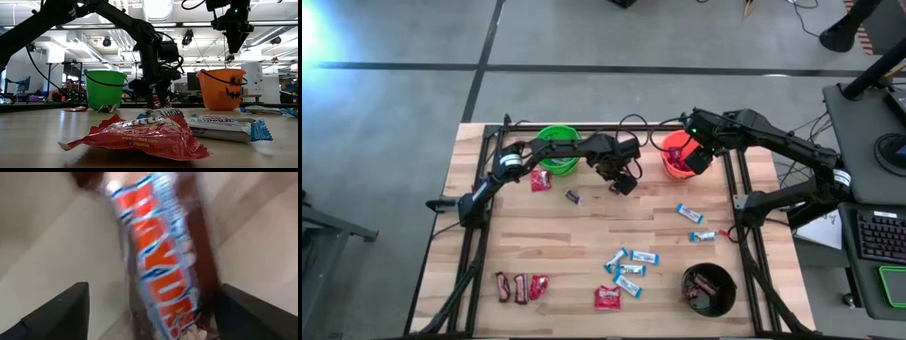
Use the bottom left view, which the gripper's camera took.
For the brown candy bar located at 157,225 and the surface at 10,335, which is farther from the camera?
The brown candy bar located at 157,225.
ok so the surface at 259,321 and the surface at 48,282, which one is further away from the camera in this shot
The surface at 48,282.
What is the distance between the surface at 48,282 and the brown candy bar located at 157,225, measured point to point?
5 centimetres.
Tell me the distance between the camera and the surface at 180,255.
9 centimetres.
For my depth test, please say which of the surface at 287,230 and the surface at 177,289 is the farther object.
The surface at 287,230.
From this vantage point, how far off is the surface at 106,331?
12 centimetres.
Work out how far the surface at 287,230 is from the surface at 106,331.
8 centimetres.
